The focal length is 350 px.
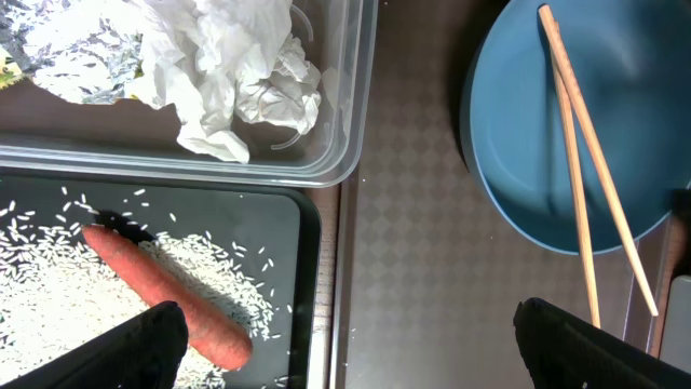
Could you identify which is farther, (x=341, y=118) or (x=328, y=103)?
(x=328, y=103)

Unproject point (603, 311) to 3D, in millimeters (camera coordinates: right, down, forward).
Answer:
(237, 109, 323)

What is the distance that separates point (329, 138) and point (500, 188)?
16.9 cm

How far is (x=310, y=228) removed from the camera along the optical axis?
10.09 inches

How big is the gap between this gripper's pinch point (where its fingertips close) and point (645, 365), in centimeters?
6.3

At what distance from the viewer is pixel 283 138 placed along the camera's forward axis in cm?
24.6

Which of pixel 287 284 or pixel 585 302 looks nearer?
pixel 287 284

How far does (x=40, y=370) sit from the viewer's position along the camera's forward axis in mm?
60

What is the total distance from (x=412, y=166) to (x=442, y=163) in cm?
2.4

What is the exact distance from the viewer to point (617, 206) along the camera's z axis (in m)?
0.249

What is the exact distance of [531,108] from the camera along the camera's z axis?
11.12 inches

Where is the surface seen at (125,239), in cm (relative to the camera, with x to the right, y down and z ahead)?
(-14.2, 2.8, 22.3)

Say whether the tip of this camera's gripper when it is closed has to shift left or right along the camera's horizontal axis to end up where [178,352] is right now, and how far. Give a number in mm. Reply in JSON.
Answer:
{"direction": "left", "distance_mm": 46}

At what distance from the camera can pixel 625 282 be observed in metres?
0.325

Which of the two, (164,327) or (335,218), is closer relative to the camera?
(164,327)

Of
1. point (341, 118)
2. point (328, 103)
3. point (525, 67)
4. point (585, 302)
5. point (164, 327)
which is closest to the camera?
point (164, 327)

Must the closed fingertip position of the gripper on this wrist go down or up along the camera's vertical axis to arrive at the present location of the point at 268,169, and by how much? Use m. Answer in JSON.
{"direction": "up", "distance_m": 0.046}

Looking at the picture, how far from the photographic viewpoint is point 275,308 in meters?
0.258

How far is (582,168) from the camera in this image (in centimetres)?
29.2

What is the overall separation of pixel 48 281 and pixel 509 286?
1.116 feet

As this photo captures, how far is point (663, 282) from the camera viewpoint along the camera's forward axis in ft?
1.106

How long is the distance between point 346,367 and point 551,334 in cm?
22.8

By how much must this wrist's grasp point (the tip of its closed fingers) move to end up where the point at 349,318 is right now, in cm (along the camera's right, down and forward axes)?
(0.2, 6.1, 17.6)

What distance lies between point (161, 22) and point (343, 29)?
0.091 metres

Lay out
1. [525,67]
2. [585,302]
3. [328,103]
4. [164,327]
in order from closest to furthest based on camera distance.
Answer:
[164,327]
[328,103]
[525,67]
[585,302]

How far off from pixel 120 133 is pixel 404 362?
0.269 metres

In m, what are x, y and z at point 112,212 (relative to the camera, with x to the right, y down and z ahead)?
(-0.154, 0.011, 0.227)
